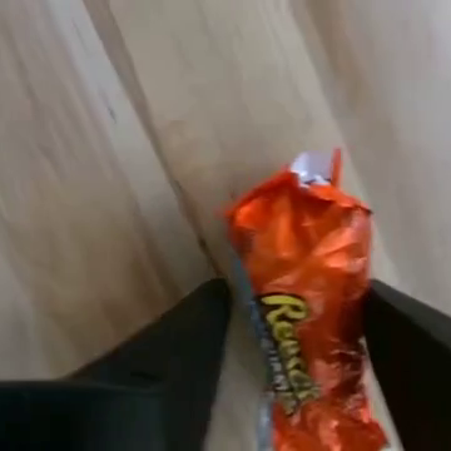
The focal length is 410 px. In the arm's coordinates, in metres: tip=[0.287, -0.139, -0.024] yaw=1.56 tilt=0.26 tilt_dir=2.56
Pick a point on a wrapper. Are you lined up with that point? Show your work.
Wrapper: at (276, 338)
Going straight down, the gripper lands at: (298, 296)
Gap right in the picture ≈ -0.011 m
Gap up in the picture ≈ 0.000 m
Picture right, in the arm's axes = (cos(yaw), sin(yaw)) = (cos(1.56), sin(1.56)) = (0.011, 1.000)
Picture up, in the arm's axes = (-sin(yaw), cos(yaw)) = (-1.000, 0.011)
Move = gap right · picture right + gap up · picture up = -0.011 · (0.011, 1.000) + 0.000 · (-1.000, 0.011) = (0.000, -0.011) m
Target = tip + move = (0.287, -0.139) + (0.000, -0.011) = (0.287, -0.150) m
Distance to move = √(0.000² + (-0.011)²) = 0.011 m
Lined up (within 0.02 m)? 0.011 < 0.02, so yes
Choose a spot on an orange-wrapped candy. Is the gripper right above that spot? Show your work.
Orange-wrapped candy: at (302, 288)
Going straight down, the gripper lands at: (298, 296)
Gap right in the picture ≈ -0.005 m
Gap up in the picture ≈ 0.011 m
Picture right, in the arm's axes = (cos(yaw), sin(yaw)) = (cos(1.56), sin(1.56)) = (0.011, 1.000)
Picture up, in the arm's axes = (-sin(yaw), cos(yaw)) = (-1.000, 0.011)
Move = gap right · picture right + gap up · picture up = -0.005 · (0.011, 1.000) + 0.011 · (-1.000, 0.011) = (-0.011, -0.005) m
Target = tip + move = (0.287, -0.139) + (-0.011, -0.005) = (0.276, -0.144) m
Distance to move = √((-0.011)² + (-0.005)²) = 0.012 m
Lined up (within 0.02 m)? 0.012 < 0.02, so yes
